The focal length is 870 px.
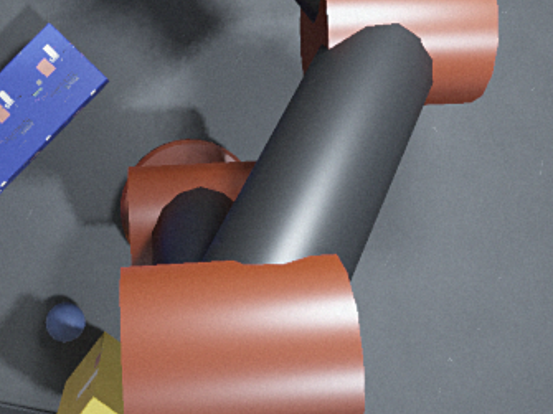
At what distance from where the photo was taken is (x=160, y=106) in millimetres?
884

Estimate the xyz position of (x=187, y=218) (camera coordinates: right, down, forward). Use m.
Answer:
(-0.064, 0.008, 0.618)

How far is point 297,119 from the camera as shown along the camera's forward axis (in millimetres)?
530

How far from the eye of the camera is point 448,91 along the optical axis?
0.613 meters

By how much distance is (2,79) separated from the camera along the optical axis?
78.6 centimetres

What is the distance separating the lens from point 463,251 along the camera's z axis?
950 mm

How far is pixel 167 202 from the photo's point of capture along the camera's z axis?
27.56 inches

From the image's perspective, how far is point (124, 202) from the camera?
0.854 meters

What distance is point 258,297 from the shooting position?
0.435 meters

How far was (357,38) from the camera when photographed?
0.567 meters
